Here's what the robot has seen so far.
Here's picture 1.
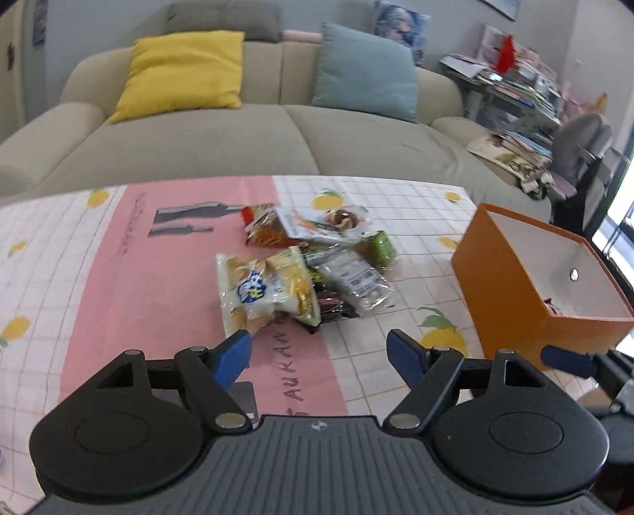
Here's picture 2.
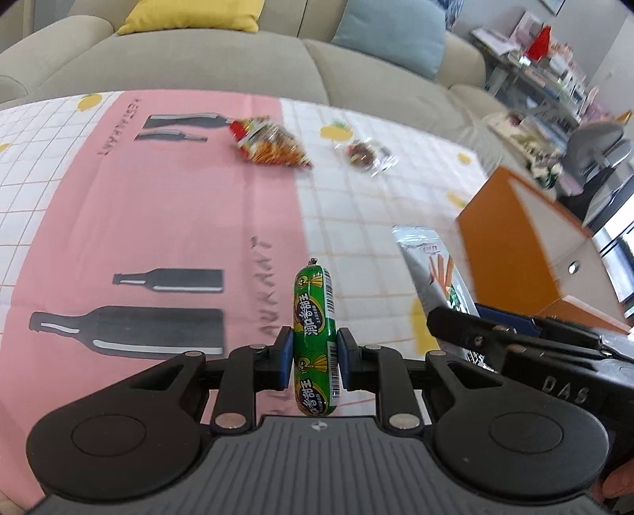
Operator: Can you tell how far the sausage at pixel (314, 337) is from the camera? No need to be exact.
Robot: 14 centimeters
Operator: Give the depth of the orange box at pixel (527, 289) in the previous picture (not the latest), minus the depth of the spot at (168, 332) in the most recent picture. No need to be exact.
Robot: 6 centimeters
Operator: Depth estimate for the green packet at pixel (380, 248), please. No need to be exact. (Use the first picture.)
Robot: 38 centimeters
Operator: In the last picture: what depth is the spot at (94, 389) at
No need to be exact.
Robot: 15 centimeters
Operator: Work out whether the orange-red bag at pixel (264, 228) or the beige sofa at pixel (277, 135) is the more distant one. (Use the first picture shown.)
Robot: The beige sofa
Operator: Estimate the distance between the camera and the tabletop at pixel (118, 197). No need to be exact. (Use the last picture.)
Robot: 25 centimeters
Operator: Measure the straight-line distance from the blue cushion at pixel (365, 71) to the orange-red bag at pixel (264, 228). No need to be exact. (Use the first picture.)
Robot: 99 centimeters
